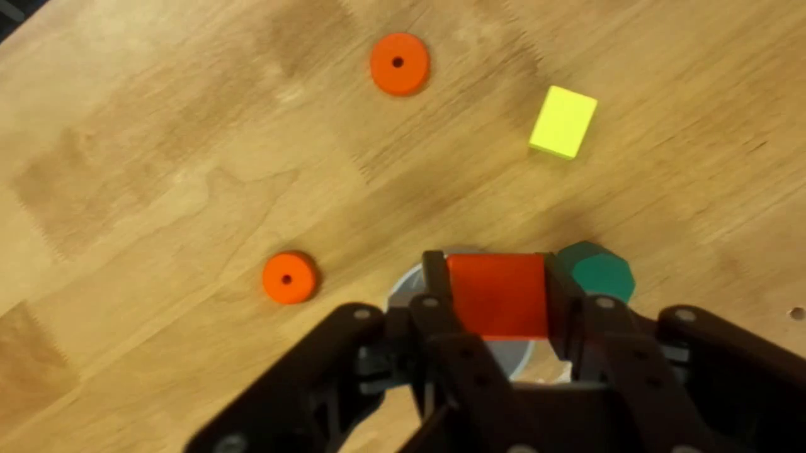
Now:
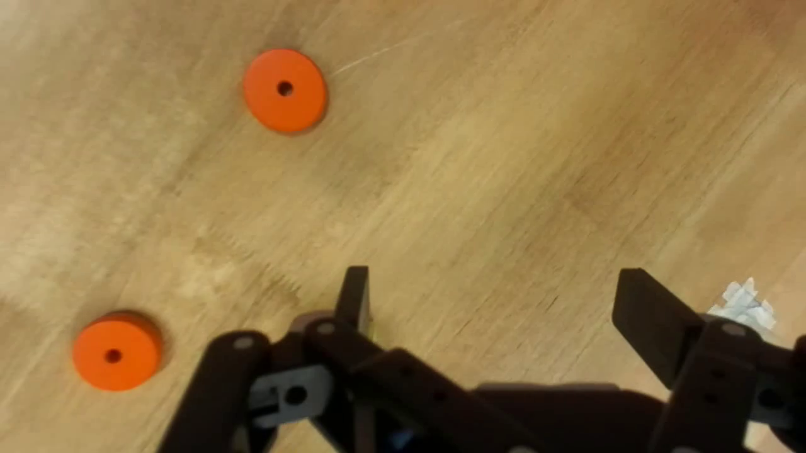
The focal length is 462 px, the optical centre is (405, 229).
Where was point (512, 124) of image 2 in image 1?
out of view
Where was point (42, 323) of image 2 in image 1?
[355, 30]
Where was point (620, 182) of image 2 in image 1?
out of view
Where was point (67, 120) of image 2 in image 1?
out of view
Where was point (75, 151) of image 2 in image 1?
out of view
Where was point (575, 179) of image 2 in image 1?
out of view
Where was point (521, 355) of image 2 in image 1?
[710, 187]
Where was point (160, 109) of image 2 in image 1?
out of view
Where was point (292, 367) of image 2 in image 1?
on the gripper
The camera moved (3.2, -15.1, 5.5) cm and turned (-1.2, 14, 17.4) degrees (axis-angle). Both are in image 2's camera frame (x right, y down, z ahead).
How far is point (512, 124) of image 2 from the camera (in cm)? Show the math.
Same point in image 1: out of view, so can't triangulate
Depth by eye ≈ 24.5 cm
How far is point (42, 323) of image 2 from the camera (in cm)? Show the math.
Same point in image 1: (355, 30)
Lens distortion: small
With the camera's turn undone = (355, 30) rotated by (1.2, -14, -17.4) degrees = (170, 47)
Parallax in y = 47 - 323 = -276 px
Pixels from centre = 47 - 229 = -182 px
Depth = (focal length * move down - pixels from centre * move ahead) / parallax = (462 * (-15.1) - (-182) * 5.5) / (-276) = (-6976.2 - (-1001)) / (-276) = -5975.2 / (-276) = 21.6 cm
